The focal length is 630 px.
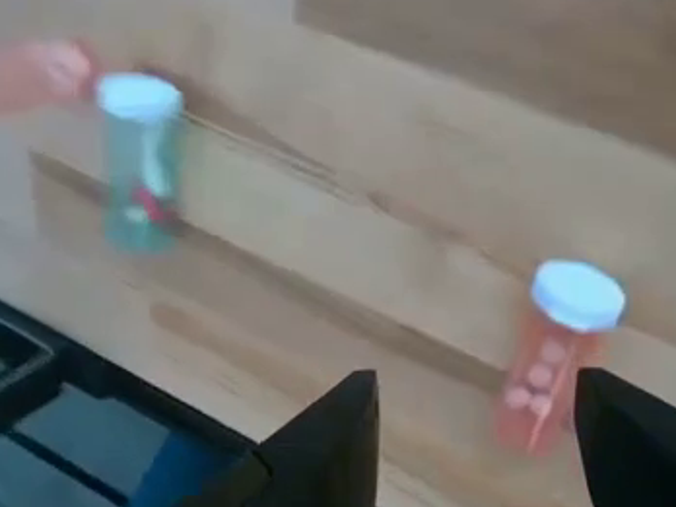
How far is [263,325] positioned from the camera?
0.872ft

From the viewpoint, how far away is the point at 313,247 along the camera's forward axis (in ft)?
0.783

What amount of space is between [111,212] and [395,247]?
0.130m

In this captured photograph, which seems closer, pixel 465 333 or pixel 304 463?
pixel 304 463

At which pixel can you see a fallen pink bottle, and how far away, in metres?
[12,78], 0.232 metres

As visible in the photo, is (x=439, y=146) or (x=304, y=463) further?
(x=439, y=146)

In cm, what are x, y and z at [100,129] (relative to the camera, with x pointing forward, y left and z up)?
(27.1, 9.4, 5.0)

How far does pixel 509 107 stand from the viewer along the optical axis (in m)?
0.184

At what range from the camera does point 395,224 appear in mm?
218

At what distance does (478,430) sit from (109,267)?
0.589 ft

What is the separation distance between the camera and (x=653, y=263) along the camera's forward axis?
0.582ft

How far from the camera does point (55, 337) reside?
331 millimetres

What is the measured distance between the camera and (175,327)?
293mm

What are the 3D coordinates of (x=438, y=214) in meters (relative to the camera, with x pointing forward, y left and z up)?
(0.208, -0.034, 0.013)

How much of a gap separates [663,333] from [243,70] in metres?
0.164

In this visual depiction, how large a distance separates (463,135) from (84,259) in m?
0.194

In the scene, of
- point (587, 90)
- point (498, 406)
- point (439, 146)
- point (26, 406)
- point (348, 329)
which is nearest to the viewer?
point (587, 90)

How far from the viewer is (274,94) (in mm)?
223
